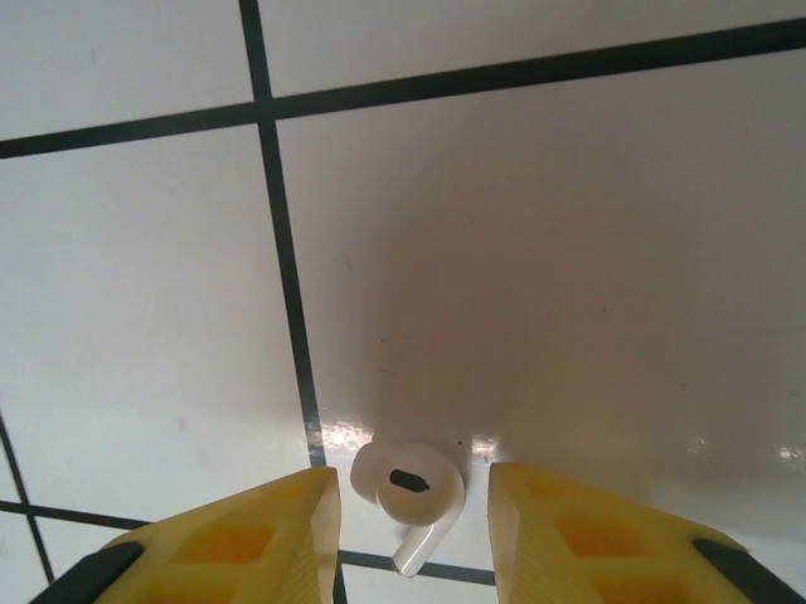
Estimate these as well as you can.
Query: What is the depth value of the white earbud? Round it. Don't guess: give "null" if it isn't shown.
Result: ~9 centimetres
